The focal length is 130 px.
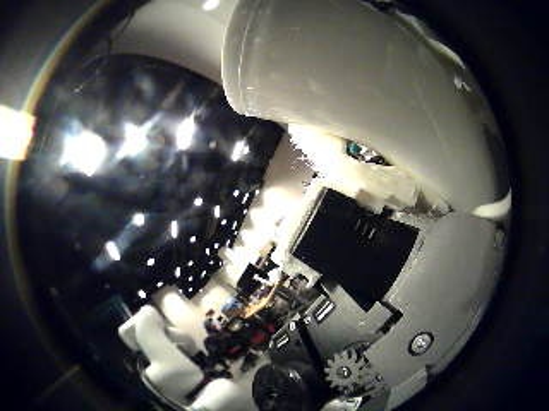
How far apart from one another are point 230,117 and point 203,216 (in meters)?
3.613

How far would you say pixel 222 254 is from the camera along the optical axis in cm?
720.6

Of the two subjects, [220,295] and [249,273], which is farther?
[220,295]

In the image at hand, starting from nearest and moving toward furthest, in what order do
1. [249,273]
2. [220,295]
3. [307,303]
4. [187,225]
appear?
[307,303] → [249,273] → [187,225] → [220,295]

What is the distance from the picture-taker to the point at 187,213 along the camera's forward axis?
3.829 metres

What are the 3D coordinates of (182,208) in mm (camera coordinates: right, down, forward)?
(-2820, 137, 3556)

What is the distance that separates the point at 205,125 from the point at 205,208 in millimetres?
2809

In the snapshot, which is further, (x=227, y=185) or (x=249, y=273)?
(x=227, y=185)

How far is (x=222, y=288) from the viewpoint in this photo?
6453 mm

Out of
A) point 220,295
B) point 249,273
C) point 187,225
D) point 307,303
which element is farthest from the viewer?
point 220,295

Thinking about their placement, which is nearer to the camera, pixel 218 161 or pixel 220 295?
pixel 218 161

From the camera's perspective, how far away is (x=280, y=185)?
6.621m

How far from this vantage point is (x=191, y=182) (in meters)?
3.421

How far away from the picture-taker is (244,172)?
213.06 inches

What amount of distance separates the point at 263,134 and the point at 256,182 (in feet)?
8.042

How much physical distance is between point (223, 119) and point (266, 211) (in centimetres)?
478.4

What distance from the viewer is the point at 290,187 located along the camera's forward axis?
636.5cm

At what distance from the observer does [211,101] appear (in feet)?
8.468

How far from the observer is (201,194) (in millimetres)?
3981

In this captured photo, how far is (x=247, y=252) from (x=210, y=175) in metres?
4.830

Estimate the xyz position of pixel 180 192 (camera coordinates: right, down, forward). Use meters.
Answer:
(-2.650, -0.320, 3.253)

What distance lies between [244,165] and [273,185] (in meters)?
2.117

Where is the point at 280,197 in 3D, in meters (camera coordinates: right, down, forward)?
(0.390, -0.302, 6.598)
